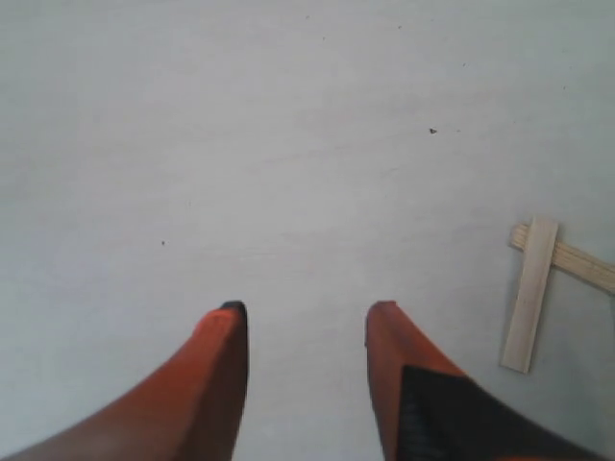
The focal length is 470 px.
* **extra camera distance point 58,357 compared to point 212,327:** 8 inches
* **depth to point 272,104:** 15 inches
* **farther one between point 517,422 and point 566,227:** point 566,227
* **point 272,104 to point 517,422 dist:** 13 inches
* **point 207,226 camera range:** 14 inches
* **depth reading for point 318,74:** 16 inches
